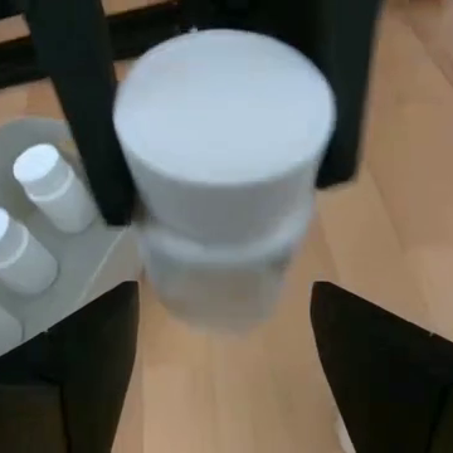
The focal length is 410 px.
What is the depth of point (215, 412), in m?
0.24
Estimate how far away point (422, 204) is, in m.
0.29
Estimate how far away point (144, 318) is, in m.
0.08
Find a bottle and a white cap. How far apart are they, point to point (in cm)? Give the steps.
Bottle: at (57, 193), depth ~ 30.0 cm
White cap: at (43, 170), depth ~ 28.7 cm
Gap in the image plane ~ 1.6 cm
Depth gap = 30.0 - 28.7 = 1.3 cm
Distance = sqrt(gap in the image plane**2 + depth gap**2) = sqrt(1.6**2 + 1.3**2) = 2.1 cm
